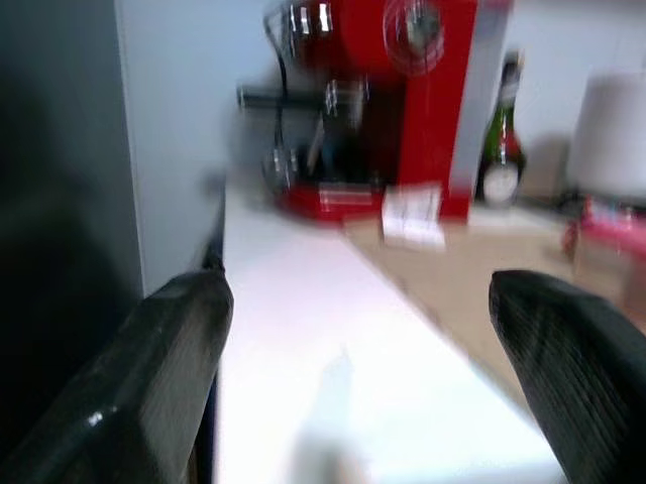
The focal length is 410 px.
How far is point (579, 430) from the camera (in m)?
0.068
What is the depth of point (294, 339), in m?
0.247
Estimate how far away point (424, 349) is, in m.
0.246
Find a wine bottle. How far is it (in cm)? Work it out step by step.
Location: (503, 161)
Opposite edges: (494, 205), (521, 63)
Span in the image = √((521 - 494)² + (205 - 63)²) = 145 px
Real span ≈ 22.1 cm
Distance from the camera = focal length · real span / span in the image = 410 · 22.1 / 145 = 62.5 cm
